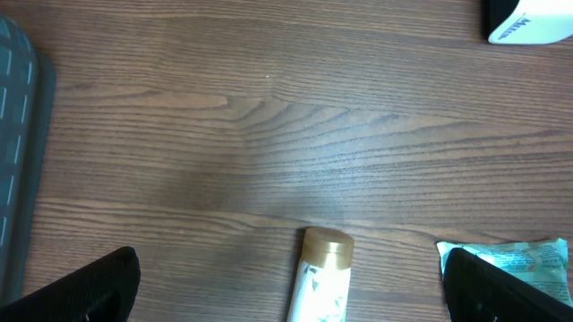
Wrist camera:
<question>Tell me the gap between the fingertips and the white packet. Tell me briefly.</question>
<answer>Something like 35.2 cm.</answer>
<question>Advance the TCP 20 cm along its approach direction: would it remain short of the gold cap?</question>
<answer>no</answer>
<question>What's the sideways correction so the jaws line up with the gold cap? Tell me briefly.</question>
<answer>3.6 cm to the right or so.</answer>
